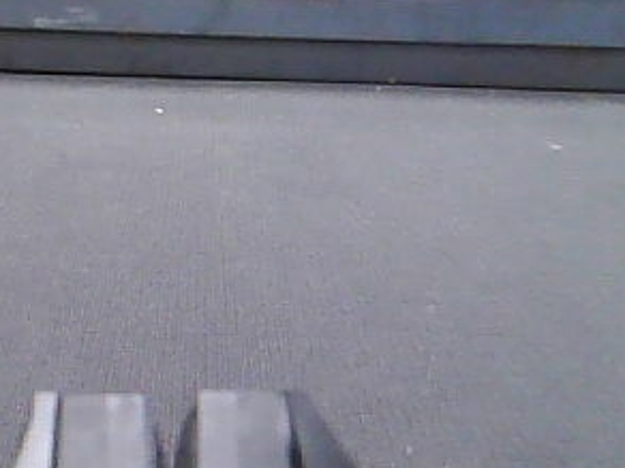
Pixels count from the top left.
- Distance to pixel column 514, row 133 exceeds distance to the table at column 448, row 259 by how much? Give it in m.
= 0.254
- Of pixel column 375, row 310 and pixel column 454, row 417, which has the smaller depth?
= pixel column 454, row 417
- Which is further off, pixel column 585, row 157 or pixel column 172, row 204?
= pixel column 585, row 157
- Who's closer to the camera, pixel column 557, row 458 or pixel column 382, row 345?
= pixel column 557, row 458
